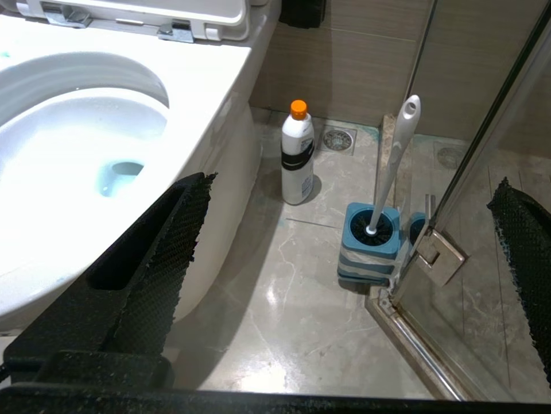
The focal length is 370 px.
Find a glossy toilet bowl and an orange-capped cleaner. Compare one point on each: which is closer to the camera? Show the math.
Glossy toilet bowl: pixel (33, 173), depth ~ 55.6 cm
Orange-capped cleaner: pixel (298, 155), depth ~ 76.1 cm
Depths: 55.6 < 76.1
Closer: glossy toilet bowl
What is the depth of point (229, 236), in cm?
79.7
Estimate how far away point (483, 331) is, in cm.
49.0
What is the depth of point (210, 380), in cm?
65.9
